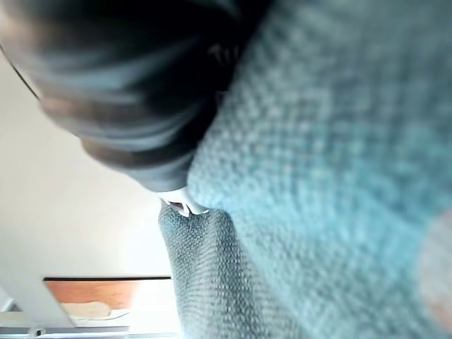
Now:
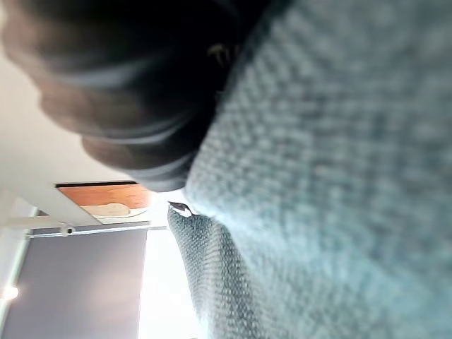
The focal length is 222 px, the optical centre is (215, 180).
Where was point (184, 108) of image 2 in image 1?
on the gripper
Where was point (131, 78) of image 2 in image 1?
on the gripper
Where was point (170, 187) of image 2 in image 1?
on the gripper
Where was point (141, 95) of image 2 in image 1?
on the gripper
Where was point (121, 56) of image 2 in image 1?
on the gripper
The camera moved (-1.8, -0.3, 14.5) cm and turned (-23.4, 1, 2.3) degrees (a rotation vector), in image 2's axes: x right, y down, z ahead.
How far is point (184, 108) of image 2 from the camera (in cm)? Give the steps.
Same point in image 1: it moves with the camera, so can't triangulate
Depth ~ 6.7 cm
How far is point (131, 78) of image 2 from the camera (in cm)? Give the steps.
Same point in image 1: it moves with the camera, so can't triangulate
Depth ~ 5.6 cm
